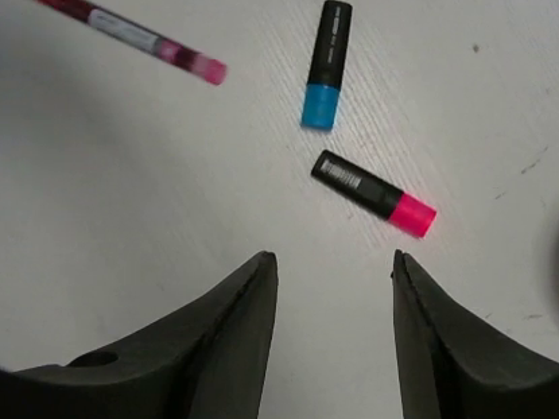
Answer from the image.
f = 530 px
What is the distance between the blue cap at (321,97) and the blue-capped marker at (333,34), measured point to point (cm)? Roughly 5.3 cm in a straight line.
Give me the width of the pink cap at (414,216), please. I need it in cm. Probably around 3.1 cm.
How long is the blue-capped marker at (333,34) physically (cm)? My estimate is 10.5 cm.
Would you mind estimating how wide the blue-capped marker at (333,34) is (cm)? Something like 2.7 cm.
